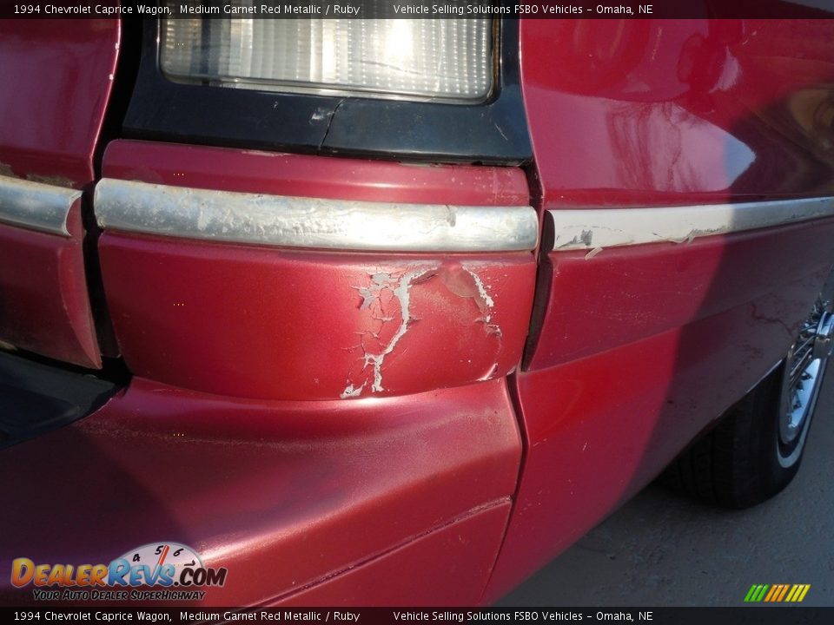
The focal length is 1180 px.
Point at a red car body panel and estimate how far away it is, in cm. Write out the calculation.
Location: (311, 291)
Opposite edges: (102, 273), (530, 298)
Apparent size = √((530 − 102)² + (298 − 273)²) = 429 px
Physical size ≈ 19.8 cm
Distance from the camera = focal length × physical size / apparent size = 1180 × 19.8 / 429 = 54.5 cm
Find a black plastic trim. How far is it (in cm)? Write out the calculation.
Location: (336, 116)
Opposite edges: (128, 109), (524, 123)
Apparent size = √((524 − 128)² + (123 − 109)²) = 396 px
Physical size ≈ 18.1 cm
Distance from the camera = focal length × physical size / apparent size = 1180 × 18.1 / 396 = 53.9 cm
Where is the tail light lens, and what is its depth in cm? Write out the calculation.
Location: (334, 57)
Opposite edges: (162, 49), (491, 62)
Apparent size = √((491 − 162)² + (62 − 49)²) = 329 px
Physical size ≈ 15.0 cm
Distance from the camera = focal length × physical size / apparent size = 1180 × 15.0 / 329 = 53.8 cm
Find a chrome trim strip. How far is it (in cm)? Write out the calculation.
Location: (313, 220)
Opposite edges: (97, 206), (535, 233)
Apparent size = √((535 − 97)² + (233 − 206)²) = 439 px
Physical size ≈ 19.8 cm
Distance from the camera = focal length × physical size / apparent size = 1180 × 19.8 / 439 = 53.2 cm
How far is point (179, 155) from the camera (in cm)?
53.5
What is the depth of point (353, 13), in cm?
53.6
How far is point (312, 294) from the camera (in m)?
0.535
